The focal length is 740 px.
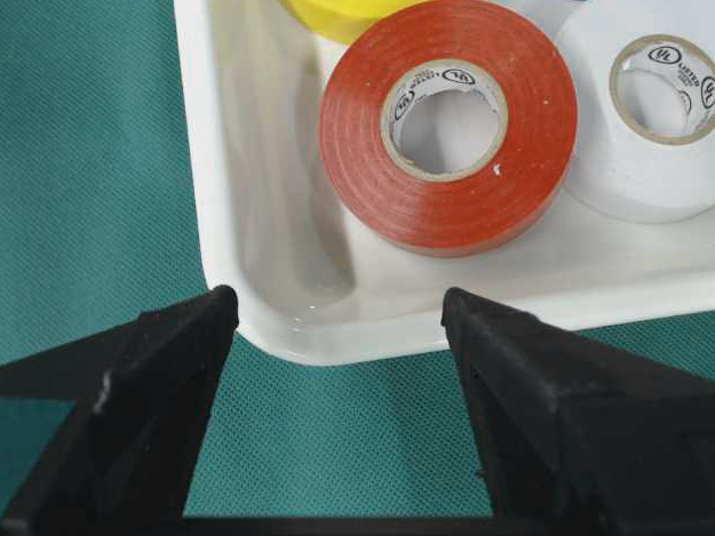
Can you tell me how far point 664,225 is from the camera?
23.9 cm

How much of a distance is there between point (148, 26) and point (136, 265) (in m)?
0.082

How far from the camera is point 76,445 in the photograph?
8.0 cm

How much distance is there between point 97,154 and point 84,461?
0.173 metres

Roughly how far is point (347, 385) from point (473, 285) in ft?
0.164

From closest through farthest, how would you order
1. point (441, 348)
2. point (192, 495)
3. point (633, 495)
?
point (633, 495), point (441, 348), point (192, 495)

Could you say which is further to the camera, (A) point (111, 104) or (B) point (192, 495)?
(A) point (111, 104)

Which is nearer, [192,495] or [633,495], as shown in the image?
[633,495]

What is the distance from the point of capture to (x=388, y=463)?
21.9 cm

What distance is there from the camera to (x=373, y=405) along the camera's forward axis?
0.731 feet

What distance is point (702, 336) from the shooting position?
0.234 metres

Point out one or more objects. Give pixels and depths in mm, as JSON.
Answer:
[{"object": "red-orange roll", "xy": [446, 126], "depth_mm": 241}]

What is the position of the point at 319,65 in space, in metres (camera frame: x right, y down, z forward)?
(-0.012, -0.067, 0.247)

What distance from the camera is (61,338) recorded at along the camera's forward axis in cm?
22.3

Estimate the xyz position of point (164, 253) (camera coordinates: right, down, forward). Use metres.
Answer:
(-0.060, -0.005, 0.231)

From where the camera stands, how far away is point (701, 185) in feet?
0.735

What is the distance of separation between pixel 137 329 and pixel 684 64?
0.659 feet

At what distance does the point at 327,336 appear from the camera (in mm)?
186
